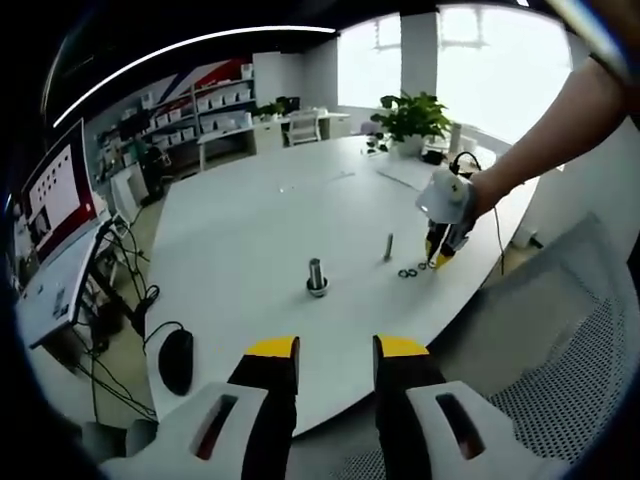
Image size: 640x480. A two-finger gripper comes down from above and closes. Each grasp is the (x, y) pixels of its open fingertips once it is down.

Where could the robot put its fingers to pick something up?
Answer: [[306, 277], [326, 276]]

